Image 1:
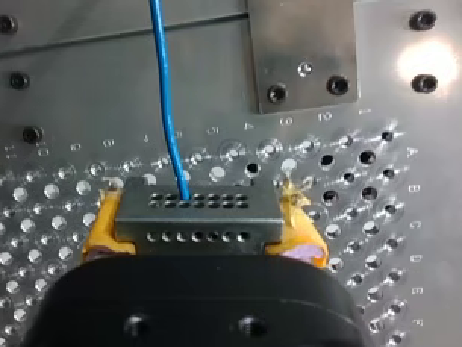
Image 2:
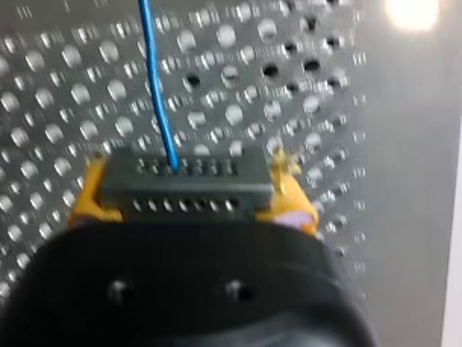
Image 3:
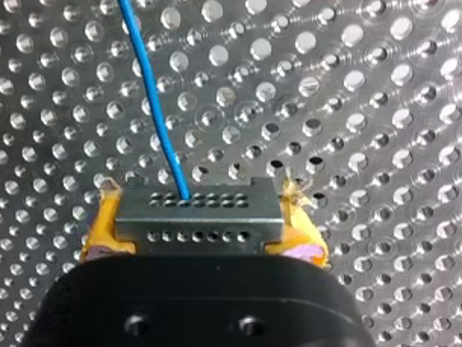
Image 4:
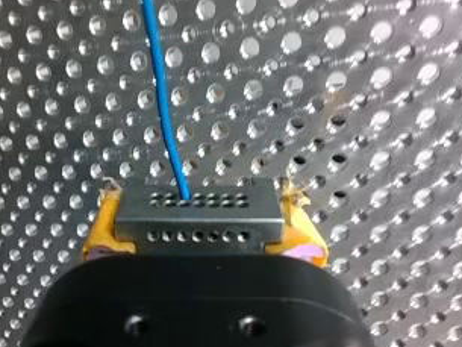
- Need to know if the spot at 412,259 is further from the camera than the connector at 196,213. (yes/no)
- Yes.
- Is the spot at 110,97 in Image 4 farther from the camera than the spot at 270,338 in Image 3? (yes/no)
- Yes.
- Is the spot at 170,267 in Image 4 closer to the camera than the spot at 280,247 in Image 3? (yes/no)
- Yes.
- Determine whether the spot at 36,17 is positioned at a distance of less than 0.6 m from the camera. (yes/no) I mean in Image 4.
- Yes.
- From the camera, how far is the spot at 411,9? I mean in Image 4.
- 0.214 m.
